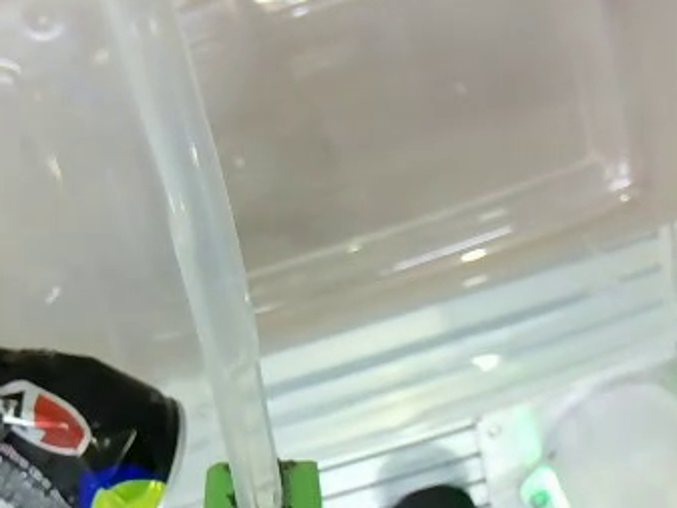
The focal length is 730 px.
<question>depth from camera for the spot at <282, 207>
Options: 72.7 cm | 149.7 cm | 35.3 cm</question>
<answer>35.3 cm</answer>
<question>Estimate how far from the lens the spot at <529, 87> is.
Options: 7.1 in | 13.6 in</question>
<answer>13.6 in</answer>
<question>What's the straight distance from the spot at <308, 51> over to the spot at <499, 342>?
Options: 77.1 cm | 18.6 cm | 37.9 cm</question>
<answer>18.6 cm</answer>
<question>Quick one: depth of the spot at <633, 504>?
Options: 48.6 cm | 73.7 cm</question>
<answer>48.6 cm</answer>
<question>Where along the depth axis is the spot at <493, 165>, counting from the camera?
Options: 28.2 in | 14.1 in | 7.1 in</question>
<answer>14.1 in</answer>
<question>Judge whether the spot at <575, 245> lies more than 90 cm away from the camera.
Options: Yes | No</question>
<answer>No</answer>
